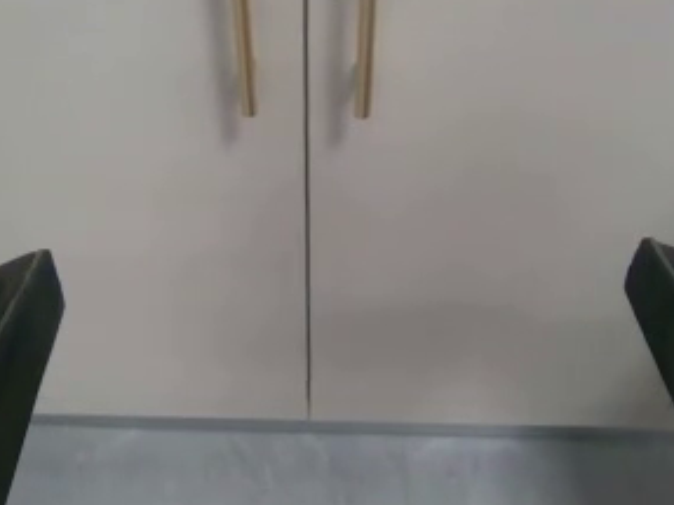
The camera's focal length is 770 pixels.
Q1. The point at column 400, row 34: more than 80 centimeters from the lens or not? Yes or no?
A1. No.

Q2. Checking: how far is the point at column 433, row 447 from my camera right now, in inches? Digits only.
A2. 38.1

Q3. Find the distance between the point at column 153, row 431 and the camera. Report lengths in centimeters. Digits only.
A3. 95.1

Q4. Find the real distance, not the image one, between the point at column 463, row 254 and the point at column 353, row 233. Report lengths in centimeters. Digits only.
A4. 10.1

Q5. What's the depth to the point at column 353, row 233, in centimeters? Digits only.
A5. 65.6

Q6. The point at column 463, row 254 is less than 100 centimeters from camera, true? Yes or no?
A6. Yes.

